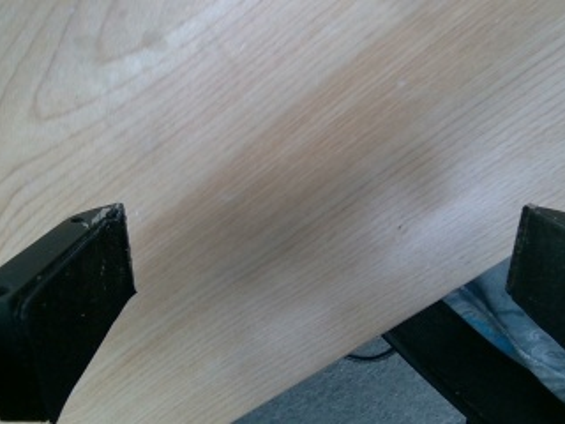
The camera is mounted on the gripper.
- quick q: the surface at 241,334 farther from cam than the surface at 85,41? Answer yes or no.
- yes
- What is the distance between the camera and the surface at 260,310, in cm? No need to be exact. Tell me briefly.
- Its depth is about 13 centimeters.
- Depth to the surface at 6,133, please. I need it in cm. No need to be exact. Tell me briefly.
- Depth: 12 centimeters.
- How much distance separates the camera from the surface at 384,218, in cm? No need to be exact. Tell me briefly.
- It's about 12 centimeters away.
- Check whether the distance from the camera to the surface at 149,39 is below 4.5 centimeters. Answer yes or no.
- no
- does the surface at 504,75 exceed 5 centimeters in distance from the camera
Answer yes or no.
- yes
